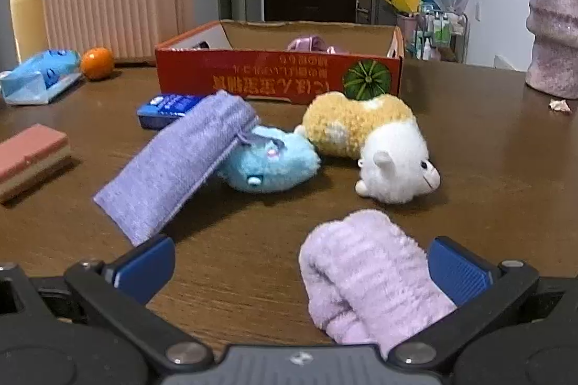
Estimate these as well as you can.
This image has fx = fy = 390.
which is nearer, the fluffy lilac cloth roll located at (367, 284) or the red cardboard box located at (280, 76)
The fluffy lilac cloth roll.
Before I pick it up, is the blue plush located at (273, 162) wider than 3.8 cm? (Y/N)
Y.
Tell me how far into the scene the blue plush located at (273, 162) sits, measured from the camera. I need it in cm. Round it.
30 cm.
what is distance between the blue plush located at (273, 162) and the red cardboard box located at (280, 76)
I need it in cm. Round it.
20 cm.
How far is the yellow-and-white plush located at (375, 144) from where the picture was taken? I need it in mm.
309 mm.
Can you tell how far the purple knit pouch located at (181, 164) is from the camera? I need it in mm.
279 mm.
